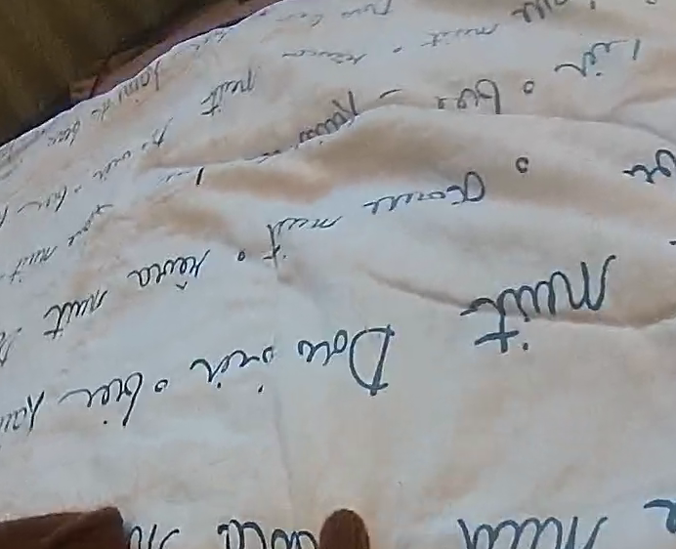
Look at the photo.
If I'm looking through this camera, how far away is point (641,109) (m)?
About 0.214 metres from the camera.
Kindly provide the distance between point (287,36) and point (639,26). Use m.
That's roughly 0.198 metres.
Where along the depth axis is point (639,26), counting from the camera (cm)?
Approximately 24.8 centimetres.
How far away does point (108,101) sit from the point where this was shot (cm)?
Somewhere near 48.4 centimetres.
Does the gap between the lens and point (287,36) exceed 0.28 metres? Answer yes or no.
Yes.
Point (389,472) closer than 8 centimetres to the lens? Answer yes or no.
No.
